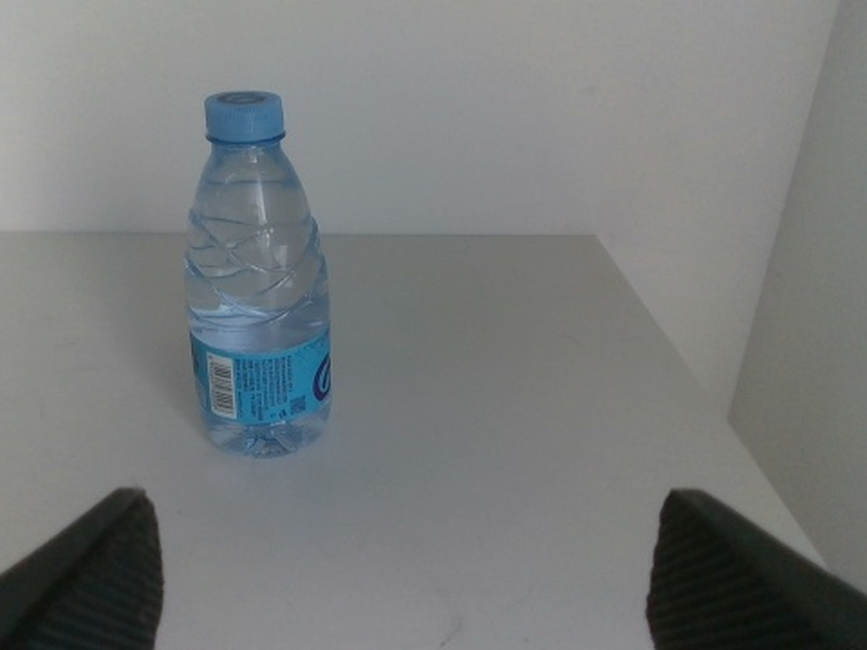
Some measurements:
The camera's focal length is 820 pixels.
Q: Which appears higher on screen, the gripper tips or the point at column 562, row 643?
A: the gripper tips
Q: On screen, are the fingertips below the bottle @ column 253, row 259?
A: yes
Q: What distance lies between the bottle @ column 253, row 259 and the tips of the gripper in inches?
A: 10
